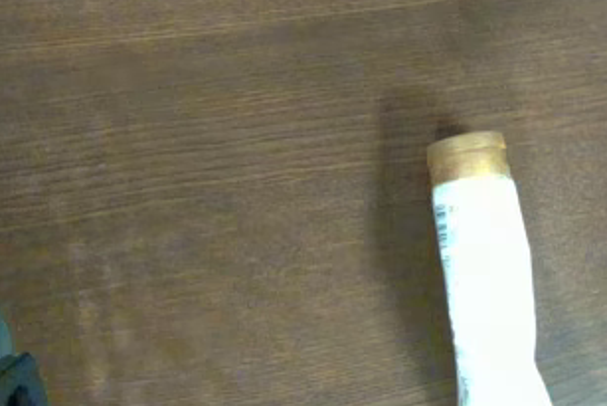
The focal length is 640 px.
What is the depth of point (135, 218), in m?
0.403
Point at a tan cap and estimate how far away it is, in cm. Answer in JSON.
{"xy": [463, 157], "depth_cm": 38.2}
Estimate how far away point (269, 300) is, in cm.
40.1
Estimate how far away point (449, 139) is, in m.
0.401
